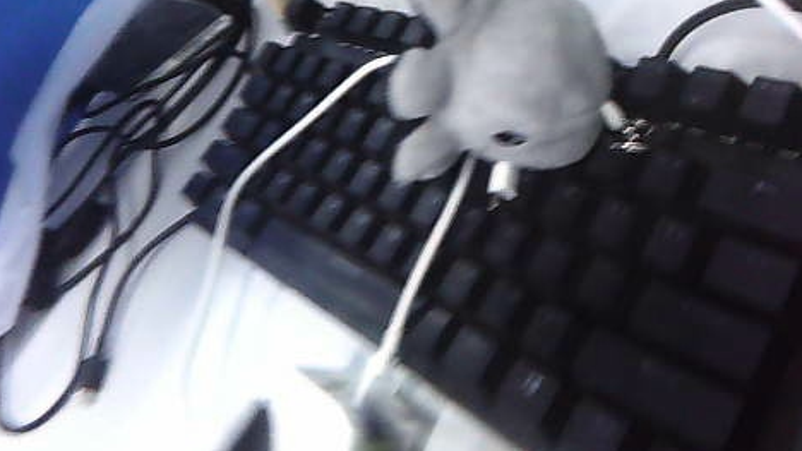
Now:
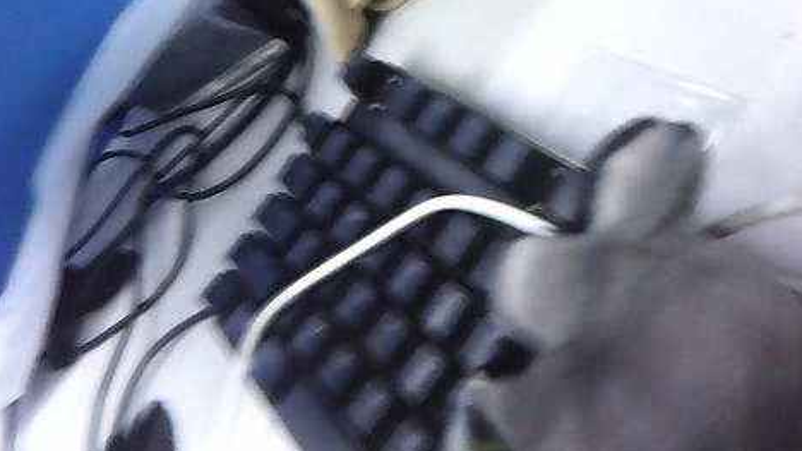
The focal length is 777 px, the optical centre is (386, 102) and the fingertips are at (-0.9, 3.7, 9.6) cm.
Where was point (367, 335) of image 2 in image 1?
[321, 170]
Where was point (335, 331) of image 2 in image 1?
[296, 177]
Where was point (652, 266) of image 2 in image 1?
out of view
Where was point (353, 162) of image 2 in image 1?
[301, 66]
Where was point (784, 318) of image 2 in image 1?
[576, 11]
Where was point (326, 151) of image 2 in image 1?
[279, 64]
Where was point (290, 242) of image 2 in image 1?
[254, 133]
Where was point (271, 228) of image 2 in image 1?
[237, 130]
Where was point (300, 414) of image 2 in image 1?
[274, 237]
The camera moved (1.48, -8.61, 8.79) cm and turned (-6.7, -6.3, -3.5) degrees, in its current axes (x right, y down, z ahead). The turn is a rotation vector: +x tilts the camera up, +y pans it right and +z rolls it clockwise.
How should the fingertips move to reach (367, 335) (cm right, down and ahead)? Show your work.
Match in image 1: (321, 170)
Lens distortion: small
With the camera's turn undone = (321, 170) rotated by (6.7, 6.3, 3.5) degrees = (405, 77)
Disparity in y = 77 - 335 = -258 px
Pixels from centre = 77 - 102 = -25 px
Depth = (focal length × move down - pixels from centre × move ahead) / disparity = (777 × (-8.61) - (-25) × 8.79) / (-258) = (-6689.97 - (-219.75)) / (-258) = -6470.22 / (-258) = 25.1 cm
Right of the camera = (x - centre x) × depth / focal length = (367 - 386) × 25.1 / 777 = -0.6 cm
Down from the camera = (y - centre y) × depth / focal length = (335 - 102) × 25.1 / 777 = 7.5 cm
From the fingertips = (right, down, depth) - fingertips = (-0.6, 7.5, 25.1) - (-0.9, 3.7, 9.6) = (0.3, 3.8, 15.5) cm
Between the fingers? no
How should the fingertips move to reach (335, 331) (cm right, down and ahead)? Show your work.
Match in image 1: (296, 177)
Lens distortion: small
With the camera's turn undone = (296, 177) rotated by (6.7, 6.3, 3.5) degrees = (380, 83)
Disparity in y = 83 - 331 = -248 px
Pixels from centre = 83 - 102 = -19 px
Depth = (focal length × move down - pixels from centre × move ahead) / disparity = (777 × (-8.61) - (-19) × 8.79) / (-248) = (-6689.97 - (-167.01)) / (-248) = -6522.96 / (-248) = 26.3 cm
Right of the camera = (x - centre x) × depth / focal length = (335 - 386) × 26.3 / 777 = -1.7 cm
Down from the camera = (y - centre y) × depth / focal length = (331 - 102) × 26.3 / 777 = 7.8 cm
From the fingertips = (right, down, depth) - fingertips = (-1.7, 7.8, 26.3) - (-0.9, 3.7, 9.6) = (-0.8, 4.1, 16.7) cm
Between the fingers? no
